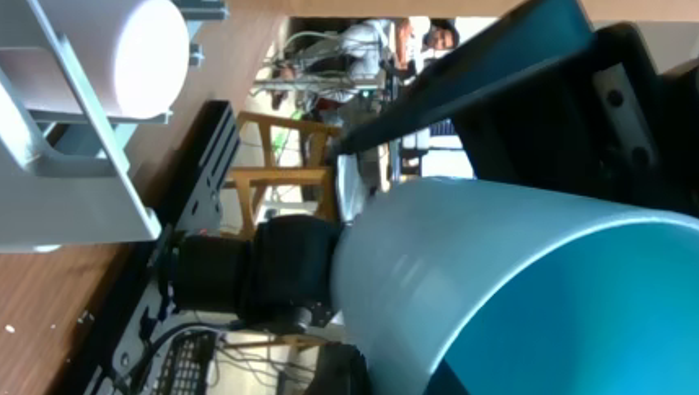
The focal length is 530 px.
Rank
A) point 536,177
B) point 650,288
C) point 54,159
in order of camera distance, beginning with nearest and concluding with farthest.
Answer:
point 650,288, point 536,177, point 54,159

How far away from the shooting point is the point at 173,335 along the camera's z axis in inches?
17.11

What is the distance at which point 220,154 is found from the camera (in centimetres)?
55.3

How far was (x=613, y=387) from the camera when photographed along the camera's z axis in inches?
4.85

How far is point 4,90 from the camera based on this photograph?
0.21 metres

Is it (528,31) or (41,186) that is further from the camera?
(41,186)

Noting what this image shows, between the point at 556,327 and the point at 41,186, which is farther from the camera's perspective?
the point at 41,186

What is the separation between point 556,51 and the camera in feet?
0.47

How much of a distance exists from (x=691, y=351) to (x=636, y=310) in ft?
0.04

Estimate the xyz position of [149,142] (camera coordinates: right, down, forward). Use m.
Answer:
(-0.165, -0.045, 0.447)

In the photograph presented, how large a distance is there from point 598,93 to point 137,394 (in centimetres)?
38.0

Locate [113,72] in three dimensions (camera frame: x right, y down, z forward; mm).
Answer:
(-98, -52, 224)

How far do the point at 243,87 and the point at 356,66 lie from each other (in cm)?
250.1

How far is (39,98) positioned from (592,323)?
8.60 inches

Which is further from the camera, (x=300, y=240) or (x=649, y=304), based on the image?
(x=300, y=240)

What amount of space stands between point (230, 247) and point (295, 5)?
547 millimetres

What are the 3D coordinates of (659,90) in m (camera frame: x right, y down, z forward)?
(0.095, -0.033, 0.156)

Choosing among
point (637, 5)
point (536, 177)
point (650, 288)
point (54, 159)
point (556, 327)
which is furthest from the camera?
point (637, 5)

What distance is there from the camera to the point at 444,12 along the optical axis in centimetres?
82.8

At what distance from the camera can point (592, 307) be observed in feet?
0.42

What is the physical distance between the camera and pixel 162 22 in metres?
0.24

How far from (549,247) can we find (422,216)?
36mm

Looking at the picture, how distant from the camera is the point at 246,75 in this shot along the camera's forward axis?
0.68 m
